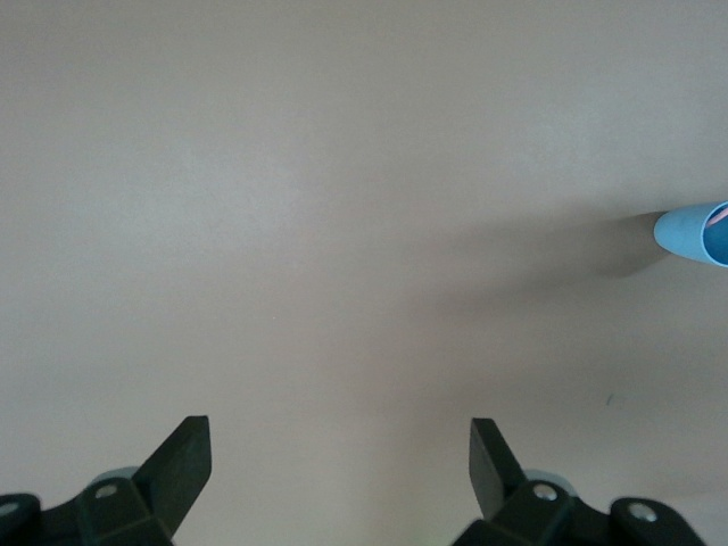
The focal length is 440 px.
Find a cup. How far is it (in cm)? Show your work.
Position in the image: (693, 233)
Endpoints: (690, 206), (690, 258)
Span in the image = 258 - 206 = 52 px
Physical span ≈ 6.6 cm
Depth = focal length × physical span / span in the image = 440 × 6.6 / 52 = 55.8 cm
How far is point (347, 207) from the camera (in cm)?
59.7
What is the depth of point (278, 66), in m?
0.570
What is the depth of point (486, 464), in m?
0.128
